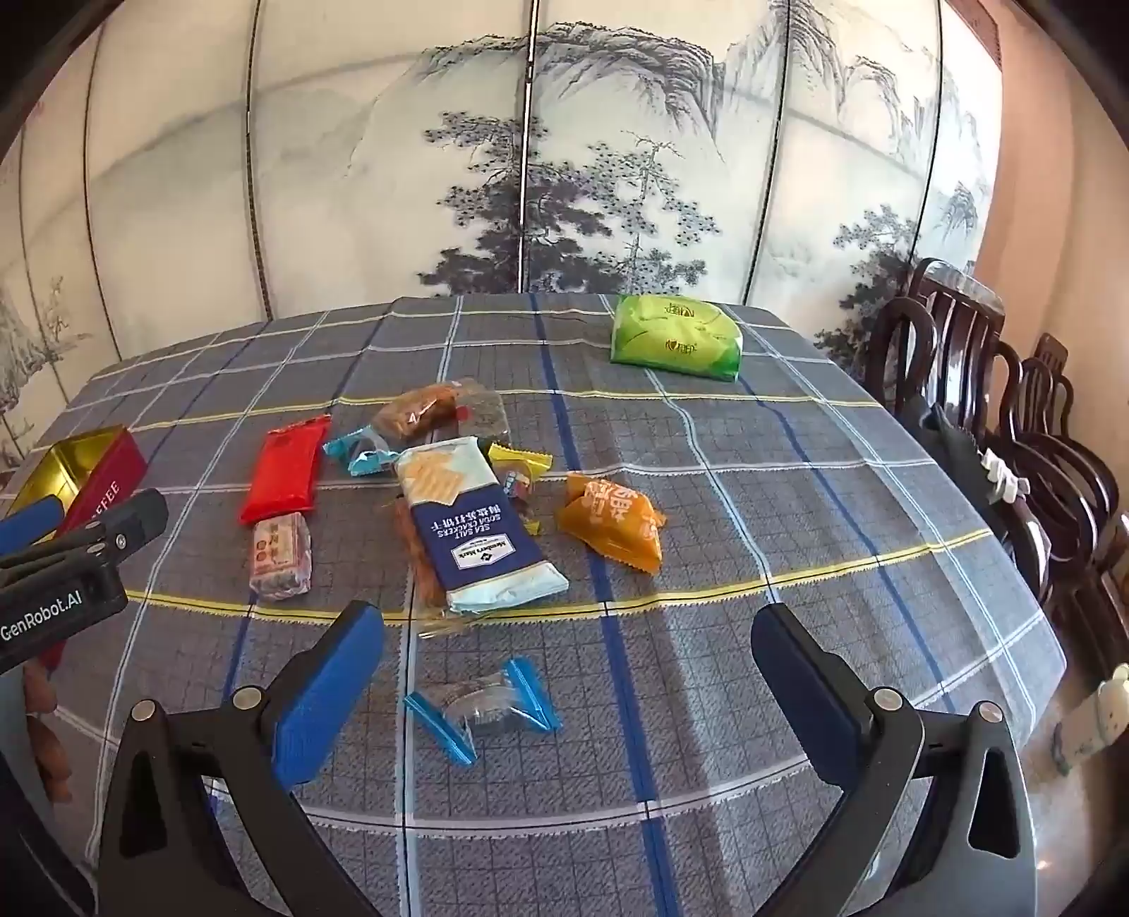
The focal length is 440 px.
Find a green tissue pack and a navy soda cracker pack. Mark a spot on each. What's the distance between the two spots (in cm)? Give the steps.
Green tissue pack: at (660, 332), depth ≈ 41.1 cm
Navy soda cracker pack: at (487, 565), depth ≈ 20.5 cm
Offset in the image plane ≈ 22.9 cm
Depth offset = 41.1 − 20.5 = 20.6 cm
Total distance = √(offset in the image plane² + depth offset²) = √(22.9² + 20.6²) = 30.8 cm
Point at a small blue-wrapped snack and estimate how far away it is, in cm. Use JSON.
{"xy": [499, 702], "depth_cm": 16.4}
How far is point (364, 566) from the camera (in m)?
0.233
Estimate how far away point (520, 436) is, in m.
0.334
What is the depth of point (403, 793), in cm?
14.2
